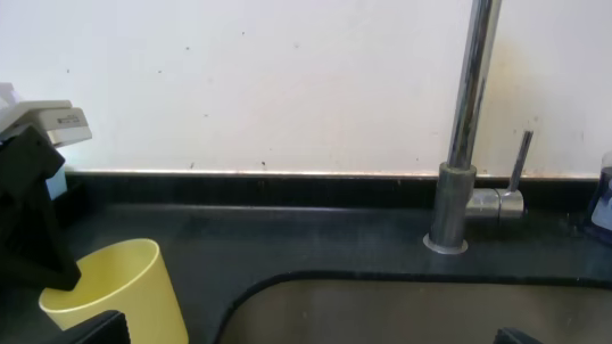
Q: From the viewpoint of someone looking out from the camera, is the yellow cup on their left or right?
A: left
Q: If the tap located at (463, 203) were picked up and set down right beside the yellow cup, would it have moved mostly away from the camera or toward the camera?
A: toward the camera
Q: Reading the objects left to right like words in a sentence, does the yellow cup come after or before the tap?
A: before
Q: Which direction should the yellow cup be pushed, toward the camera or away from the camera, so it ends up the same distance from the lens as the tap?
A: away from the camera
